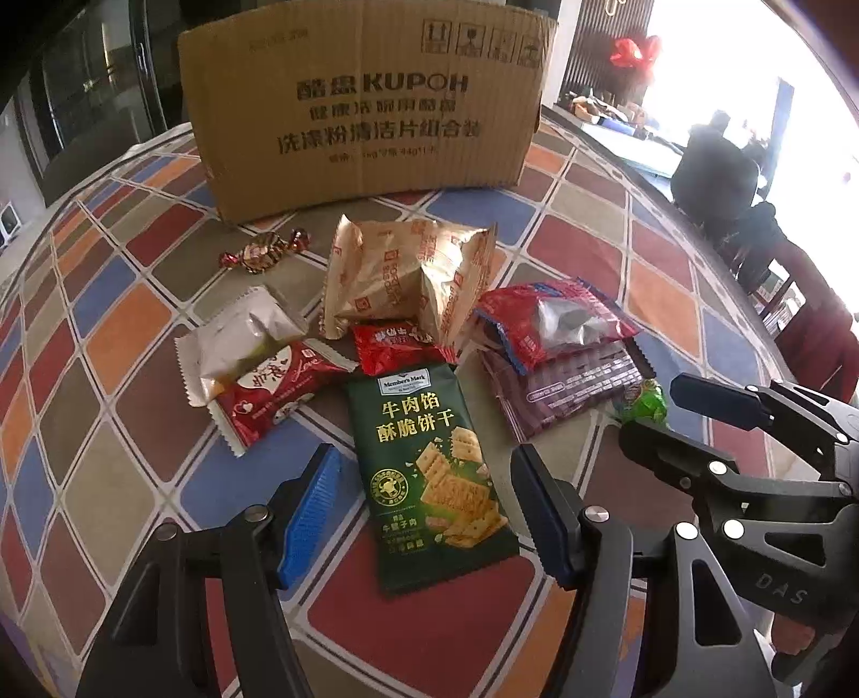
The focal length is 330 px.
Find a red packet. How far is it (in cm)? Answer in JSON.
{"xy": [389, 347], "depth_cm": 13.7}
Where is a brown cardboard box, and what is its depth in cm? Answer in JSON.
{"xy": [314, 100], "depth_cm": 13.5}
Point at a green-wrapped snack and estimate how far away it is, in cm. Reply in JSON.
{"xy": [439, 522], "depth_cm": 10.8}
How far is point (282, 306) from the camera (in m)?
0.134
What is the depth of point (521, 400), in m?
0.137
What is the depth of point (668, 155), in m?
1.816
